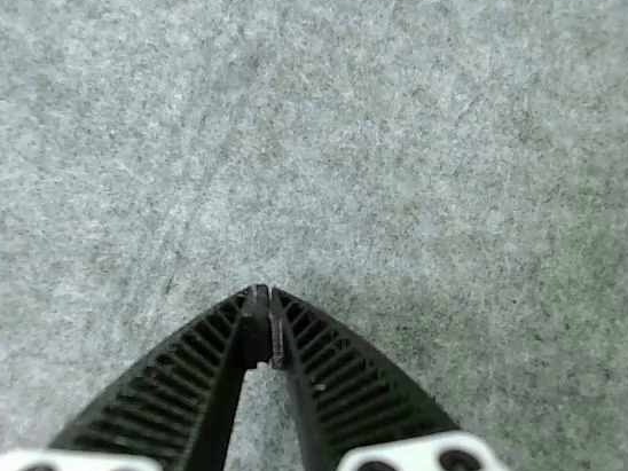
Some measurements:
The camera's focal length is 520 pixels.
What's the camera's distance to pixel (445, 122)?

148 mm

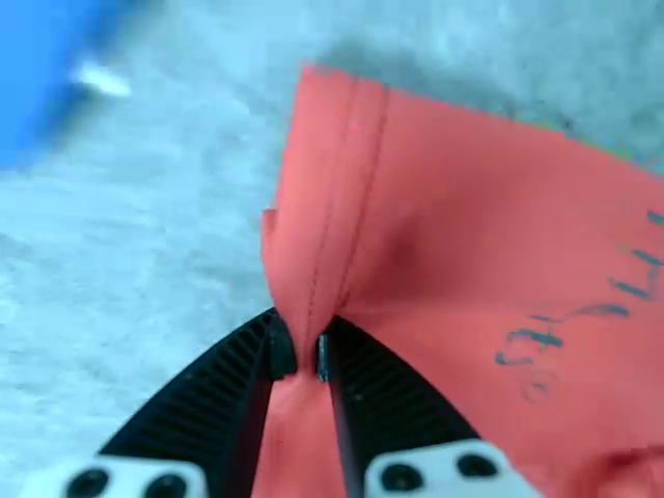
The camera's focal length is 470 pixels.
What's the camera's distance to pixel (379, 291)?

135 mm

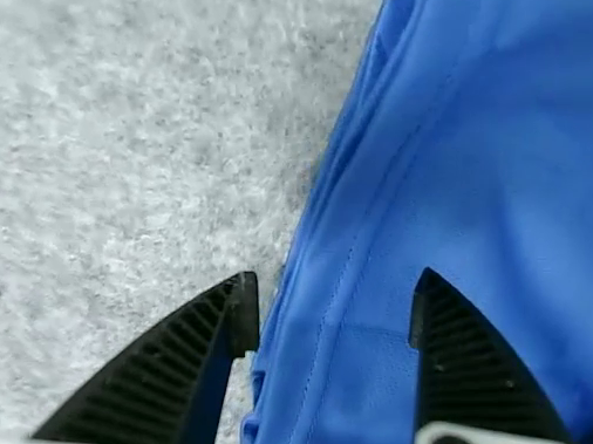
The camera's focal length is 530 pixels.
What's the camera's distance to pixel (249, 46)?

122 mm

